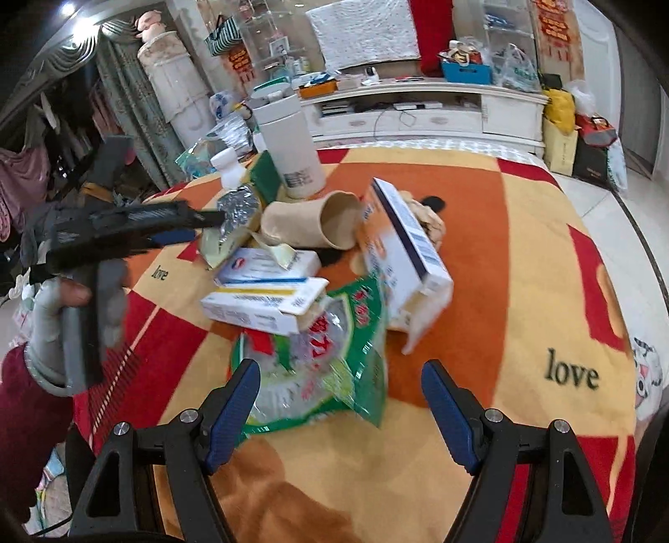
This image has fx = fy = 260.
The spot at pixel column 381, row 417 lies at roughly 13.4 cm from the camera.
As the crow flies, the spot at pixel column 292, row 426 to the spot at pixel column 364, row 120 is 171.6 cm.
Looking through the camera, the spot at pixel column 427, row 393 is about 10.1 cm away.
